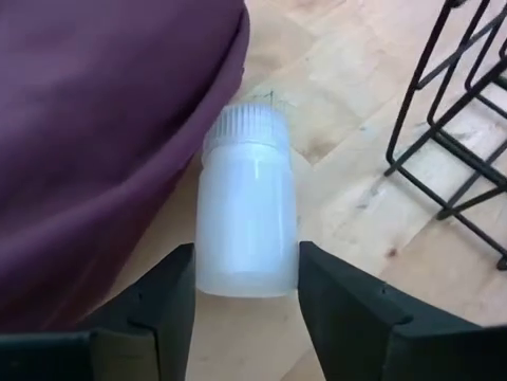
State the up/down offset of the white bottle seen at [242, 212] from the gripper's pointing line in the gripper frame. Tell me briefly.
Move 1.5 cm up.
